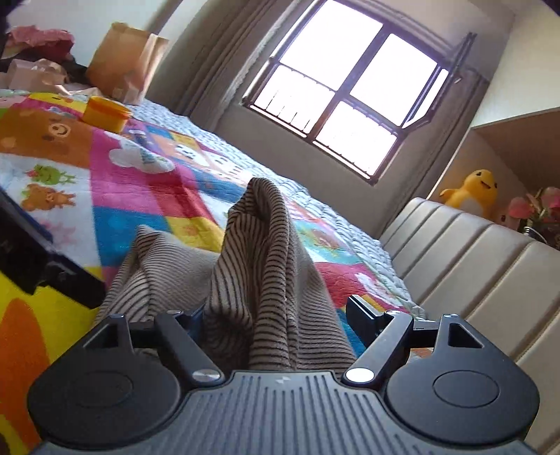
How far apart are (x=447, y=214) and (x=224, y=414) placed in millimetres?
987

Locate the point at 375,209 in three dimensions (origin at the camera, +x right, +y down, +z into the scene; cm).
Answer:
(77.9, -22.3, 211.9)

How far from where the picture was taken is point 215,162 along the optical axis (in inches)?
29.64

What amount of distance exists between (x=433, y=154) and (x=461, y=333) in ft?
7.230

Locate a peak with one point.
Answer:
(260, 224)

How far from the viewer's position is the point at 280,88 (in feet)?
6.968

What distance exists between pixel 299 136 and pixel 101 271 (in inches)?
84.44

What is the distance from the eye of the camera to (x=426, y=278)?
0.695m

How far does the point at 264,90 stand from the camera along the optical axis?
2148 mm

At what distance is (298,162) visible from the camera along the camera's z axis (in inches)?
84.97

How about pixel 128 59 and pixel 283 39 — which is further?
pixel 283 39

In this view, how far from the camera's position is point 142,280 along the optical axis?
0.139 m

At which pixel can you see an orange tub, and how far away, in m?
(104, 114), 0.431 m

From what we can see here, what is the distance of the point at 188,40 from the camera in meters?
1.695

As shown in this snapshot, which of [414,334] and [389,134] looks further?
[389,134]

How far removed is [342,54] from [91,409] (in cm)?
264.1

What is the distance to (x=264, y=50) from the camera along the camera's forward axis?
1.943 meters

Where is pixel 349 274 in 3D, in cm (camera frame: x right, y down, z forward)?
(13.2, 7.6, 50.7)

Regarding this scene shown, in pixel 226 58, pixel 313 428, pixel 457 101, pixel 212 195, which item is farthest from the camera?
pixel 226 58

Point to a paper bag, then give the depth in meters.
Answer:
(126, 63), 0.780 meters
